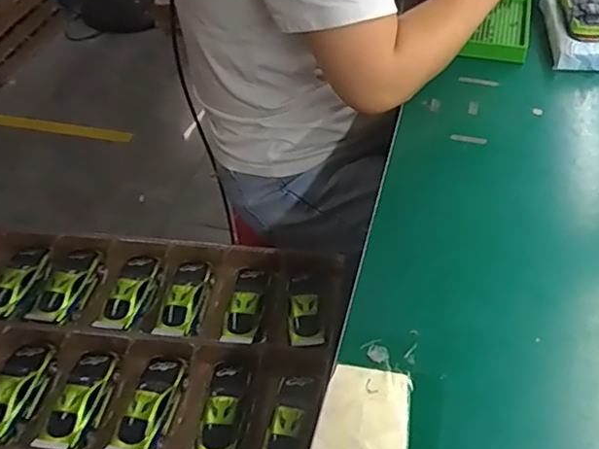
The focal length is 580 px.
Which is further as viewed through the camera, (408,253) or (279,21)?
(279,21)

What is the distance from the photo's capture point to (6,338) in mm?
785

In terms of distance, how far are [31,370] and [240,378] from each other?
0.884 ft

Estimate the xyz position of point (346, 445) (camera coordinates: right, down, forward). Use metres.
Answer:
(0.034, 0.160, 0.418)

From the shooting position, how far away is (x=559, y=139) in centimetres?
61.9

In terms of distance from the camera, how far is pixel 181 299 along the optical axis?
2.566 feet

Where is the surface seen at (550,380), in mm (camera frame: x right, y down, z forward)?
(199, 123, 441)

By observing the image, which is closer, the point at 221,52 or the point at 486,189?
the point at 486,189

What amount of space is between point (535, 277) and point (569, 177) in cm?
14.0

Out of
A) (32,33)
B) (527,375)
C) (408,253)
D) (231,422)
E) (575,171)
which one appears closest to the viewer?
(527,375)

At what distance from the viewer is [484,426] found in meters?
0.423

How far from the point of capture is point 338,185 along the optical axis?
2.756ft

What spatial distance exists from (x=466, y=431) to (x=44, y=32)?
2421 millimetres

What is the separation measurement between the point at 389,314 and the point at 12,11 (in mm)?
2301

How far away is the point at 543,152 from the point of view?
610 mm

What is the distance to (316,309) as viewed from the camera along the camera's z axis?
2.460ft

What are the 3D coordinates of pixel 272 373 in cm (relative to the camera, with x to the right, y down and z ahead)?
(-3.1, 18.1, 70.9)

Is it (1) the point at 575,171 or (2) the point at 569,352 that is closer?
(2) the point at 569,352

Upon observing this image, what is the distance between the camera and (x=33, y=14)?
233.8 cm

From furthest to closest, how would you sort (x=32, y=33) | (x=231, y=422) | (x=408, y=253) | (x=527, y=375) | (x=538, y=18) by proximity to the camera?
(x=32, y=33) → (x=538, y=18) → (x=231, y=422) → (x=408, y=253) → (x=527, y=375)

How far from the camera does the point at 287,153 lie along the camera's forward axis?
2.726 ft

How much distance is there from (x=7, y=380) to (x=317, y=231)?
43.3 centimetres

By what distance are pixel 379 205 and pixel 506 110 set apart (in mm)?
213
